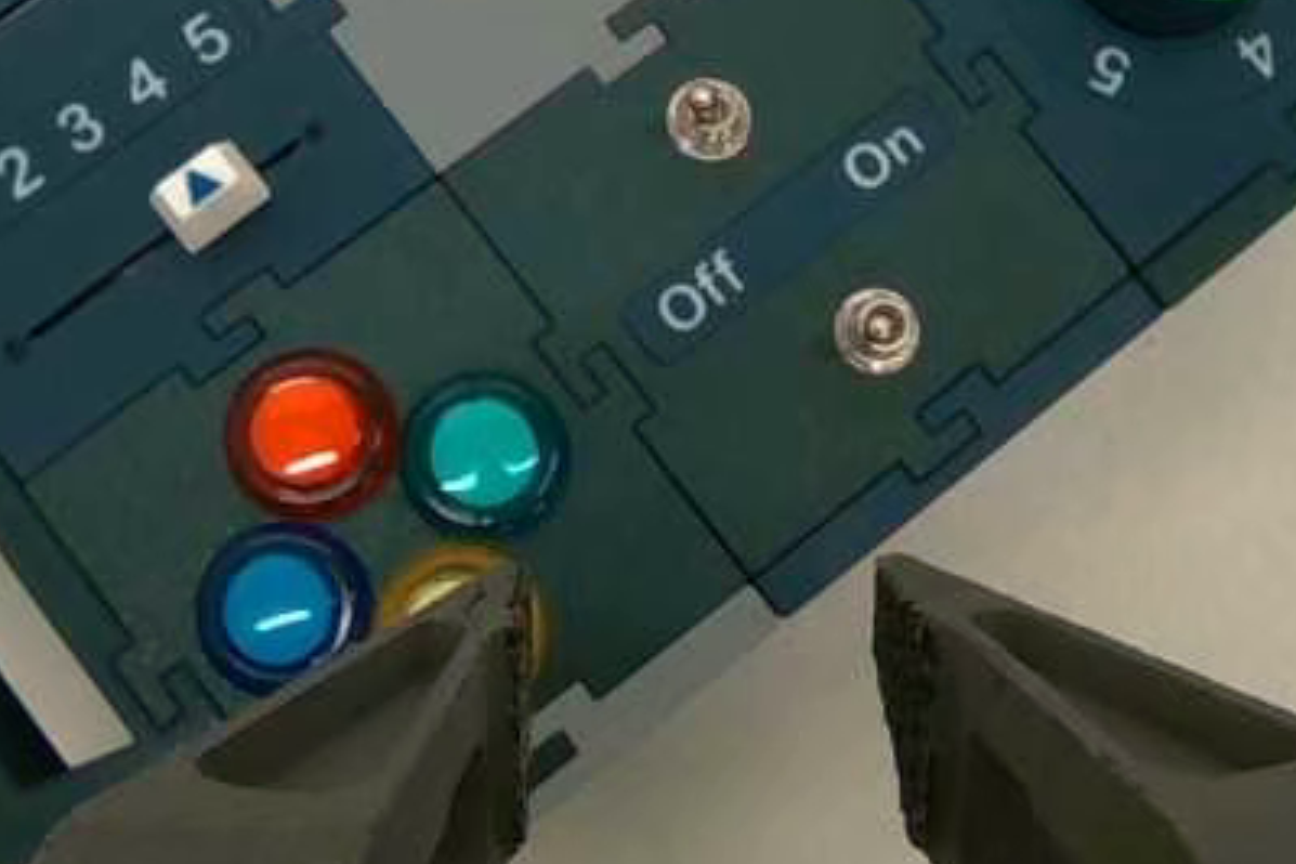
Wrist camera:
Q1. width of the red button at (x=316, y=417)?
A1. 0.031 meters.

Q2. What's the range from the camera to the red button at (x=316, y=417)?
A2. 0.265 meters.

